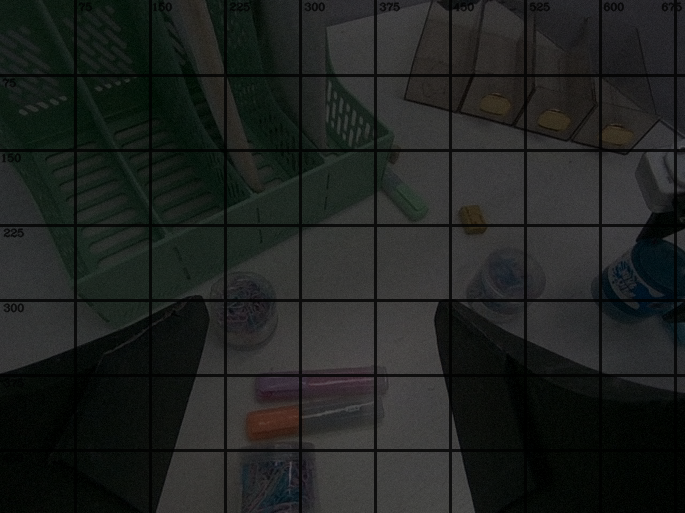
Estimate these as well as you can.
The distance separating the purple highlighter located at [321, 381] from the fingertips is 0.237 meters.
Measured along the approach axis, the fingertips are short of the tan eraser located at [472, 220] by 0.257 meters.
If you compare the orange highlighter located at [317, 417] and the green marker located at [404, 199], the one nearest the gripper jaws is the orange highlighter.
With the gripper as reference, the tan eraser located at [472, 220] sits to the right.
